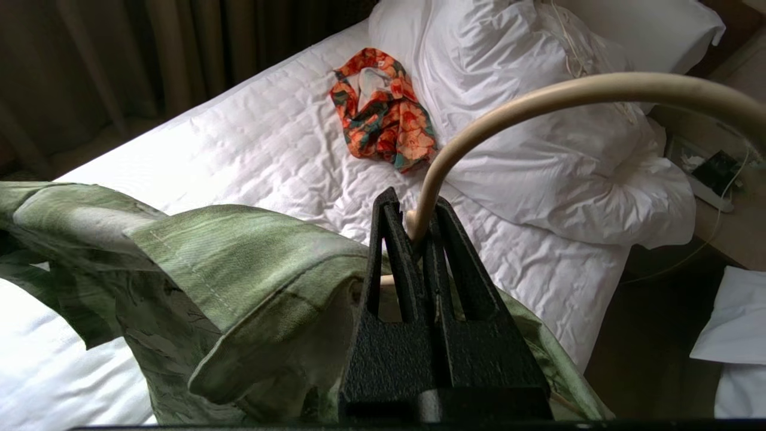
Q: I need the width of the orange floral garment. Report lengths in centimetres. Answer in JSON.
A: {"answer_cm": 22}
